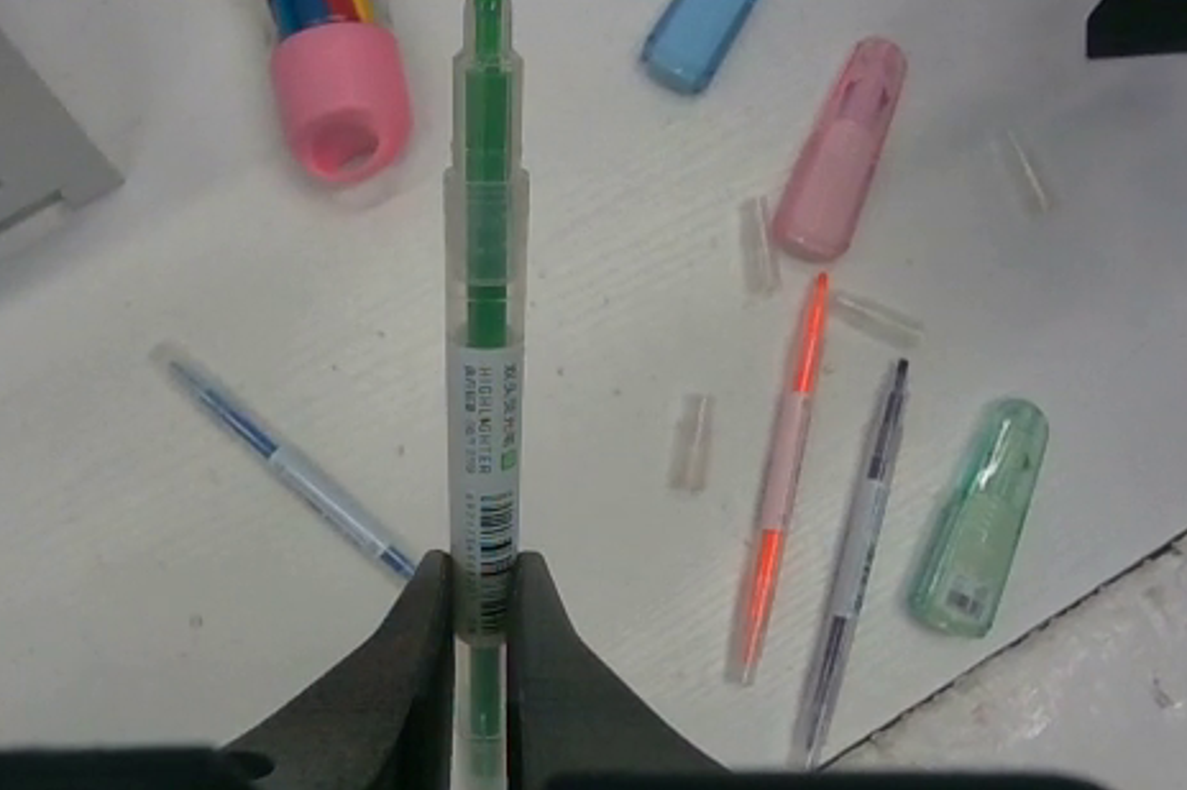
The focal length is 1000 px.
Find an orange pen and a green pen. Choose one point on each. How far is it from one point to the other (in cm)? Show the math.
Orange pen: pixel (791, 425), depth ≈ 34.0 cm
Green pen: pixel (484, 185), depth ≈ 11.5 cm
Offset in the image plane ≈ 9.6 cm
Depth offset = 34.0 − 11.5 = 22.5 cm
Total distance = √(offset in the image plane² + depth offset²) = √(9.6² + 22.5²) = 24.5 cm
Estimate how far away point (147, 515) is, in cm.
32.5
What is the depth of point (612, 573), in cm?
33.5
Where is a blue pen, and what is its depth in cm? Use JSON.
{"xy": [702, 24], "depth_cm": 34.3}
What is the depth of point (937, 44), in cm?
36.5
